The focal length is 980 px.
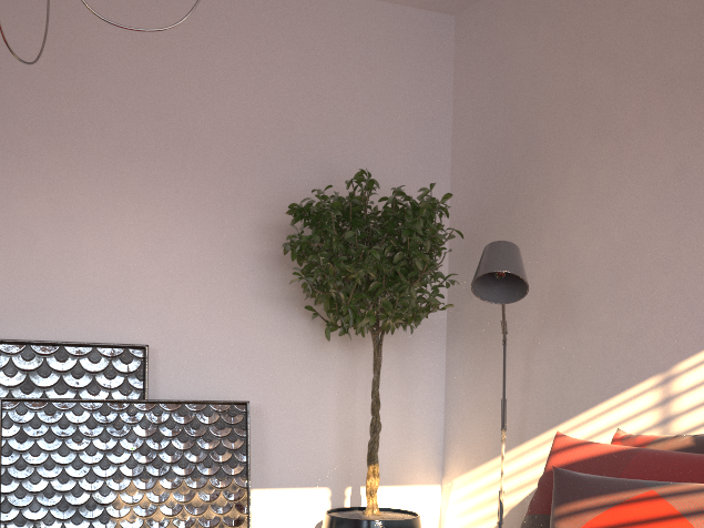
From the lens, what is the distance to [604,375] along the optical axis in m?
3.73

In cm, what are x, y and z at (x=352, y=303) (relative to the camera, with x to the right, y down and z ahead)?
(0, 16, 406)

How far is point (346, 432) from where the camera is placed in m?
4.53

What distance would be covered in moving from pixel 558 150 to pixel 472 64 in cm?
86

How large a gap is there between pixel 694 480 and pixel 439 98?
8.87 feet

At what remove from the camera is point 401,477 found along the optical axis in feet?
15.2

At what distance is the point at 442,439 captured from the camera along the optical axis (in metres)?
4.75

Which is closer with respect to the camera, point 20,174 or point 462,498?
point 20,174

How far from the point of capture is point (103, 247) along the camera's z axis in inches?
163

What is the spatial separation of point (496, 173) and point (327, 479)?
160 centimetres

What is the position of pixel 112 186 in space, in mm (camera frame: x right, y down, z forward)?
(-1010, -322, 4177)

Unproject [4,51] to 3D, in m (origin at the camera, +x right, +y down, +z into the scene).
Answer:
(-1.40, -0.85, 4.04)

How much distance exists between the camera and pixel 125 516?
3845 millimetres

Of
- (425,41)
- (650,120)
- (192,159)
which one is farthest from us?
(425,41)

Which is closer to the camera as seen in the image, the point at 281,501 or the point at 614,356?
the point at 614,356

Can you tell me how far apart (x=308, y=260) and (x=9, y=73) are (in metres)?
1.42

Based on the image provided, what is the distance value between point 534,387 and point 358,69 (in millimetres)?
1718

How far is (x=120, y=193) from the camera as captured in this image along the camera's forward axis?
4.19 meters

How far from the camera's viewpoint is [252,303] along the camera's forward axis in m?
4.40

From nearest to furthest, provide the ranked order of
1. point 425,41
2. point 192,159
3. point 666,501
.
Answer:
point 666,501 < point 192,159 < point 425,41

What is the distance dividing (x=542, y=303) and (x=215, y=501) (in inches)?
63.0

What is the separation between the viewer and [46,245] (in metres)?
4.04

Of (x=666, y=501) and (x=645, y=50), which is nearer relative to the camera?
(x=666, y=501)
